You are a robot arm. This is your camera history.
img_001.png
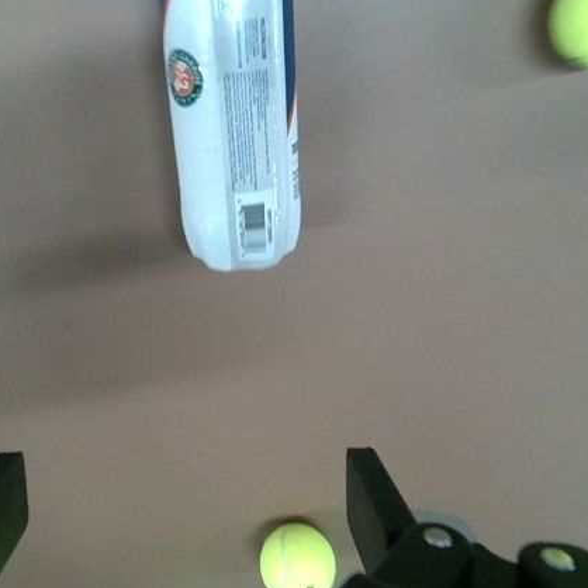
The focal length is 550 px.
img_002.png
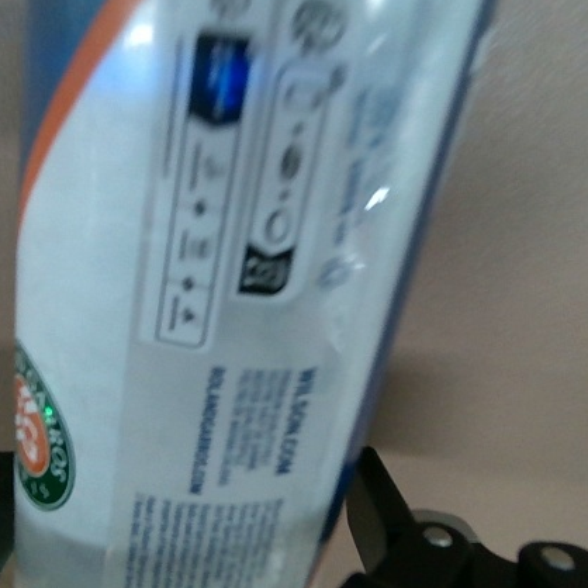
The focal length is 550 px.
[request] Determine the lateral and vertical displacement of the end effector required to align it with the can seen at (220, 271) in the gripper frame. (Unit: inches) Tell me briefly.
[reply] Approximately 0.4 inches right and 2.6 inches up.
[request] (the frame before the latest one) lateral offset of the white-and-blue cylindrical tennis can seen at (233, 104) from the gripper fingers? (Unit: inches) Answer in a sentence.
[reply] It comes to 0.7 inches right.
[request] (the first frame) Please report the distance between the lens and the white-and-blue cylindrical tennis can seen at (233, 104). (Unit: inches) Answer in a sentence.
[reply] It's 11.4 inches away.
